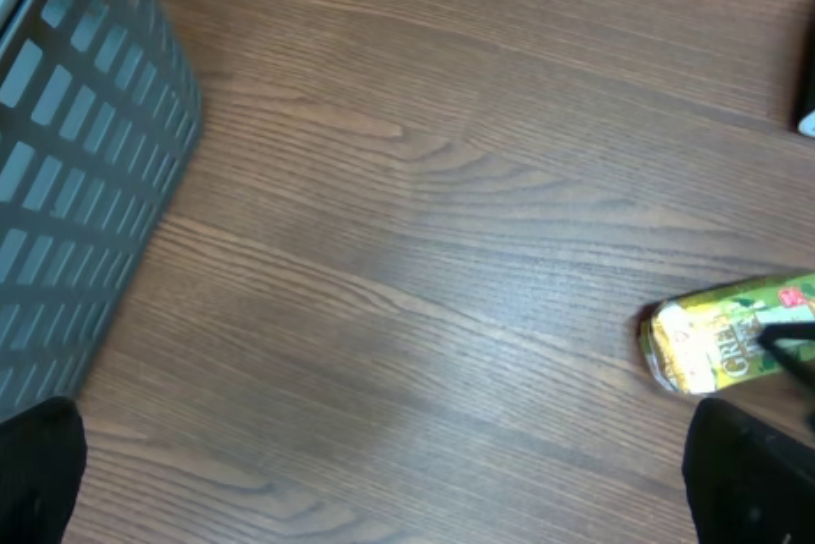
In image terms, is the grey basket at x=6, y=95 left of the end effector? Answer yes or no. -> Yes
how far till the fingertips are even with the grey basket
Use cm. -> 14.8
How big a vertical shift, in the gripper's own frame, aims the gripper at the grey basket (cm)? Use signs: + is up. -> 2.2
